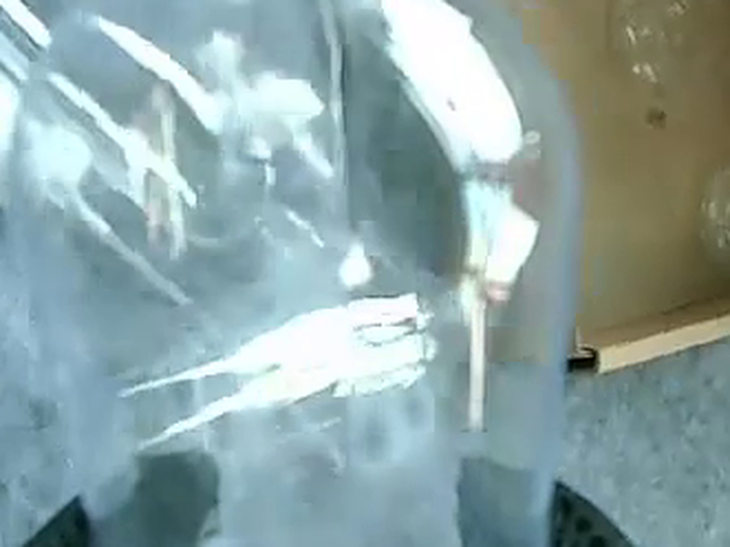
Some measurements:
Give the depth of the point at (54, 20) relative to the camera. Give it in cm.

24

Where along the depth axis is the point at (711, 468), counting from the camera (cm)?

32

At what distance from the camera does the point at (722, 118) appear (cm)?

35

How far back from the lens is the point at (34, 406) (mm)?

223

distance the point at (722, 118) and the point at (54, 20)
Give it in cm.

23

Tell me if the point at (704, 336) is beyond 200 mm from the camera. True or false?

true

